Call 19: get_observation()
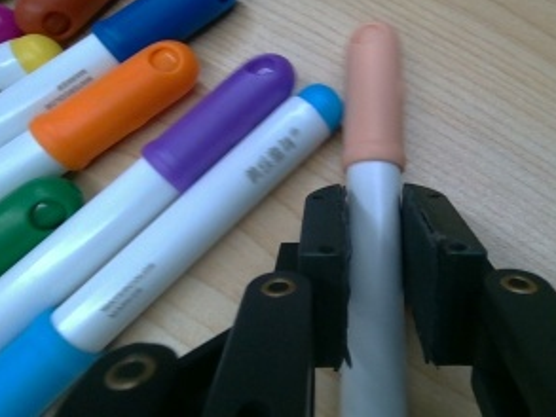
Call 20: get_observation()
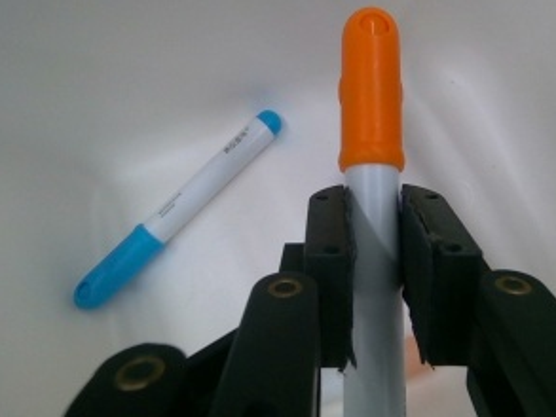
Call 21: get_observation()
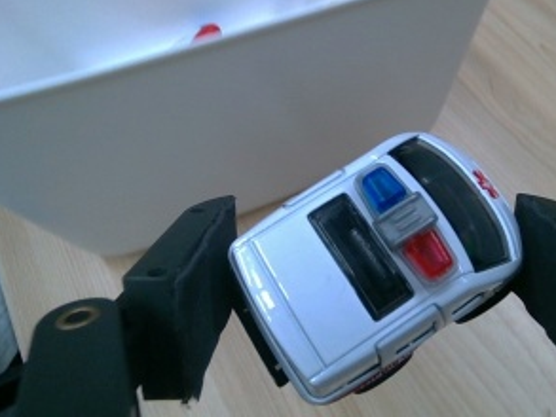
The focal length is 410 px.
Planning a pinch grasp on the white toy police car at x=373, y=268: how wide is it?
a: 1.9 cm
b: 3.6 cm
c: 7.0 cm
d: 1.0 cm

b: 3.6 cm

